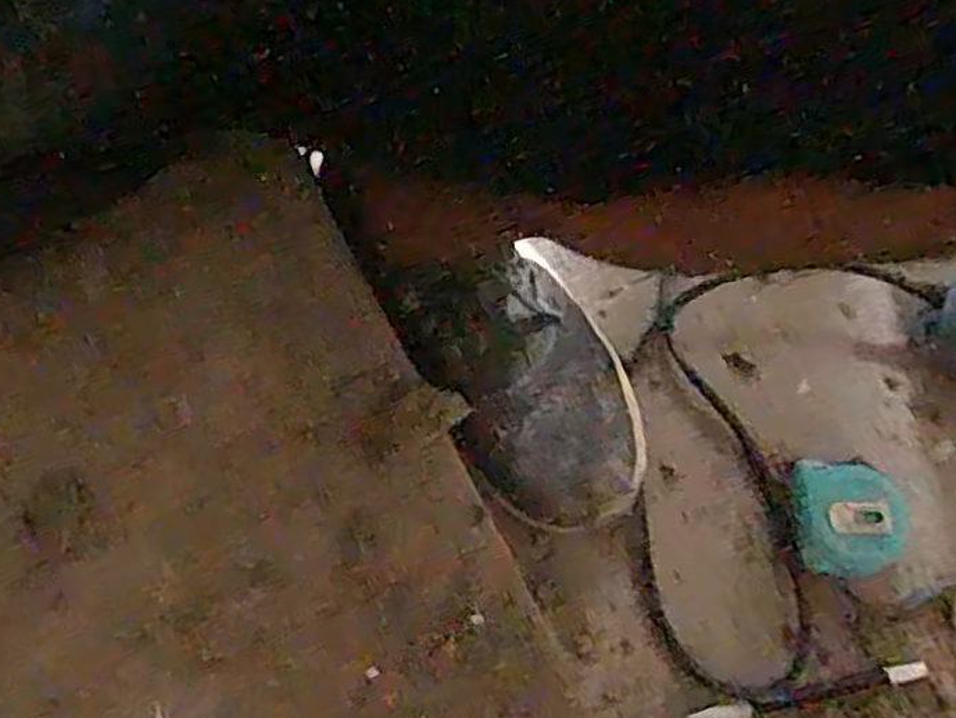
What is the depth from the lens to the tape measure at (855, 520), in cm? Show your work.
Edges: (790, 520), (909, 520)
Physical size across the line of sight: about 7.1 cm
Size in pixels = 909 - 790 = 119 px
Focal length: about 950 px
Depth = focal length * physical size / size in pixels = 950 * 7.1 / 119 = 56.7 cm
